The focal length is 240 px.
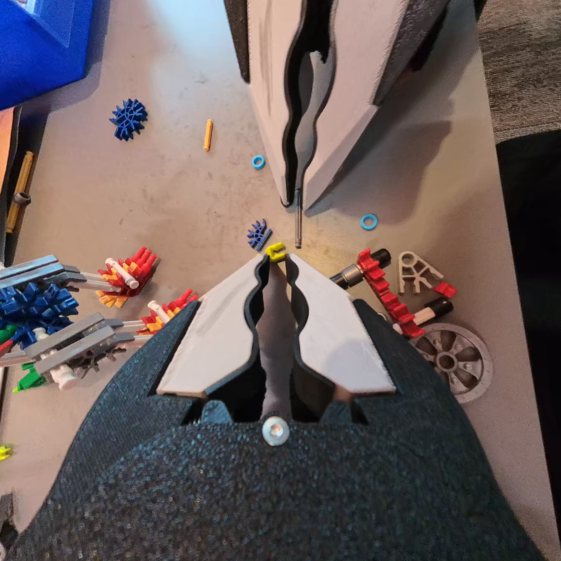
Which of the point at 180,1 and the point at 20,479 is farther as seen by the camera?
the point at 180,1

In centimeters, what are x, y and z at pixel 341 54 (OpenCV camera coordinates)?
(2.5, -9.2, 9.5)

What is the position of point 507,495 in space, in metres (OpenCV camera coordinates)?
(0.104, 0.098, 0.108)

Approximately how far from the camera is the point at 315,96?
169 millimetres

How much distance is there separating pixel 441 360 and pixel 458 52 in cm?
18.8

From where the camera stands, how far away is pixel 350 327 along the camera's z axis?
0.270 feet

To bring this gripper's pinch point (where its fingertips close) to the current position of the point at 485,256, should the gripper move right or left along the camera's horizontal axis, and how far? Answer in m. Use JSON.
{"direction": "right", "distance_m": 0.110}

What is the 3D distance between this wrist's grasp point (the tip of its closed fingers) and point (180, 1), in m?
0.28

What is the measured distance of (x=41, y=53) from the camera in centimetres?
21.7

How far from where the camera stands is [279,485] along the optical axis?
43 mm

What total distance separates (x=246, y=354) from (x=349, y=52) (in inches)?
4.80

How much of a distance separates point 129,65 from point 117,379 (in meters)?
0.31

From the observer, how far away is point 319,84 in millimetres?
170

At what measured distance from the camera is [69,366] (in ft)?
0.34

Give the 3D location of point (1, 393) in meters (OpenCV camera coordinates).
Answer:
(-0.238, 0.097, 0.201)

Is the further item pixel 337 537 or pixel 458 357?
pixel 458 357

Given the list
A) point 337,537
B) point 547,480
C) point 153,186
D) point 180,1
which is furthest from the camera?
point 180,1

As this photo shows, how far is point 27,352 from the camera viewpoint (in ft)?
0.33

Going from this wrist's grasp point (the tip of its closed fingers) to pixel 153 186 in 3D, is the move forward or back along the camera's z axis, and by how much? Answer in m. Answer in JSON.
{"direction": "forward", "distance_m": 0.044}

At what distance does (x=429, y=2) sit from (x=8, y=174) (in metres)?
0.34

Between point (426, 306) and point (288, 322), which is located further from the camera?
point (288, 322)

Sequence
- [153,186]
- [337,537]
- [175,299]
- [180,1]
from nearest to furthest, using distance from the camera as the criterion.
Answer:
[337,537], [175,299], [153,186], [180,1]

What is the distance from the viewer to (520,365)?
114 mm

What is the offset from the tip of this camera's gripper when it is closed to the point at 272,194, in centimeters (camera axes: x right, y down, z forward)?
(-0.6, -4.5, 1.4)

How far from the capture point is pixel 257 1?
0.10 m

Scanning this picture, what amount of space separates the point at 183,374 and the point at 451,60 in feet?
0.75

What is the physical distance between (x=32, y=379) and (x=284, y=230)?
0.18 meters
